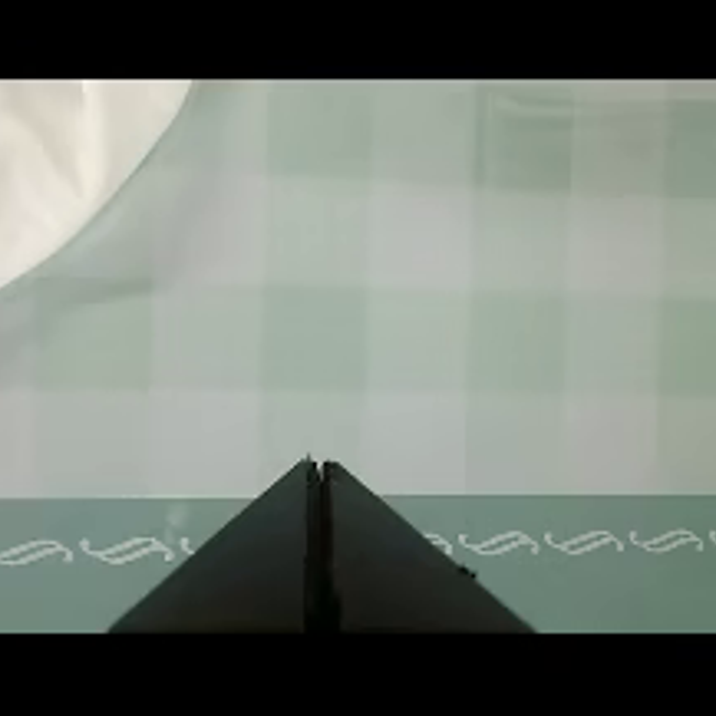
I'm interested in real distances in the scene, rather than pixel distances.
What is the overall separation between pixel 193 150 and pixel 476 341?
125 mm

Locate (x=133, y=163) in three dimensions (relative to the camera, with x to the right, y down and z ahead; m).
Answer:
(-0.079, -0.069, 0.279)

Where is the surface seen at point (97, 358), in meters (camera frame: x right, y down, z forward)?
(-0.092, 0.000, 0.277)

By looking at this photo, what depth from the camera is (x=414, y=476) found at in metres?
0.30

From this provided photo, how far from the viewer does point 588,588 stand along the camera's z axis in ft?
1.02

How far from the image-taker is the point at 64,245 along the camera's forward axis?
0.900ft

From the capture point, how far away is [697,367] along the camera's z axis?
316mm

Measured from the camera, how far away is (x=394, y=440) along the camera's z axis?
0.30m

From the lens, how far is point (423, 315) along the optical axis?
29.7 cm

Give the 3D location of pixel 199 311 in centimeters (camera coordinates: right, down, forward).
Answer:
(-5.7, -1.7, 28.3)

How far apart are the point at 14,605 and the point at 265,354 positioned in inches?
4.89

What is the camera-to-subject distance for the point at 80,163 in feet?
0.91

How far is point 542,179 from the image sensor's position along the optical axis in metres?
0.30

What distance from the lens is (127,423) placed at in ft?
0.92

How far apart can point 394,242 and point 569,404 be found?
9.2 cm

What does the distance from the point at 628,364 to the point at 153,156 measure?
195mm

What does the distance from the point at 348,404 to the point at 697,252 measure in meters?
0.15

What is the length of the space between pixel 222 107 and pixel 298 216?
0.154 ft
